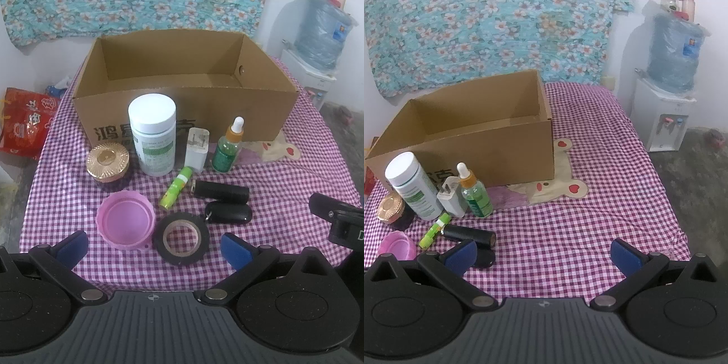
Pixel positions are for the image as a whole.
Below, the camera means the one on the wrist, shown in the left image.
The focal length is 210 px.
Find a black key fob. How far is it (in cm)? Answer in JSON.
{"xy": [229, 213], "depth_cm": 27.0}
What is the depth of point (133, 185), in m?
0.314
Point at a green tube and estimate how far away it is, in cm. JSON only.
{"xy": [176, 187], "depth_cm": 29.6}
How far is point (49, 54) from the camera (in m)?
0.804
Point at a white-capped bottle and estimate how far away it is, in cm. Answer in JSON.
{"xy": [154, 134], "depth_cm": 23.8}
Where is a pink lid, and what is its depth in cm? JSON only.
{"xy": [126, 221], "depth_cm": 28.5}
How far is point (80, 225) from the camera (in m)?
0.285
